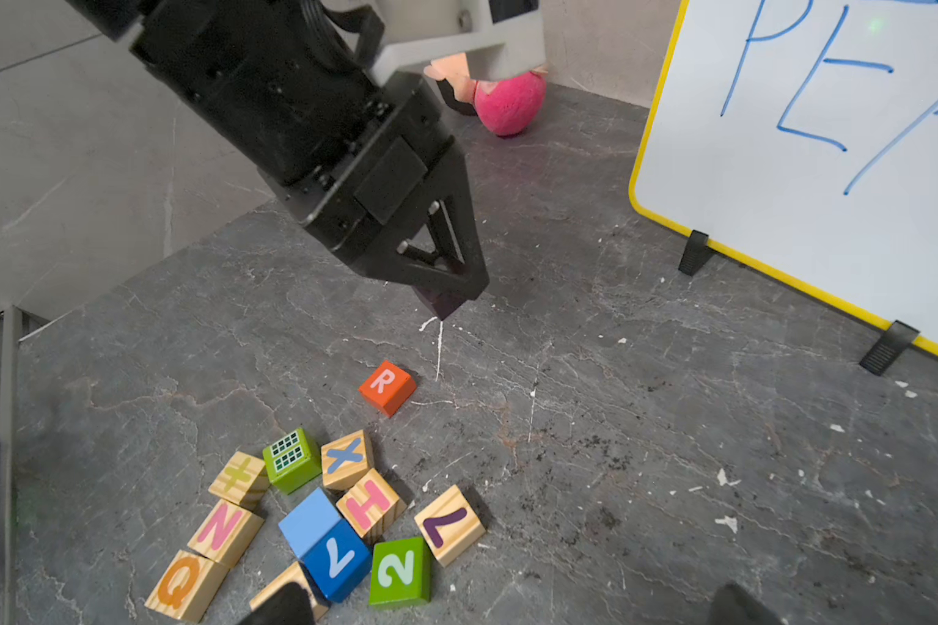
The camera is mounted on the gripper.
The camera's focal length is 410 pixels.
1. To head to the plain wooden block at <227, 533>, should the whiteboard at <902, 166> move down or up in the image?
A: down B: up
A
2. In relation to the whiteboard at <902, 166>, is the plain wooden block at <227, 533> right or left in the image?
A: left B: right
A
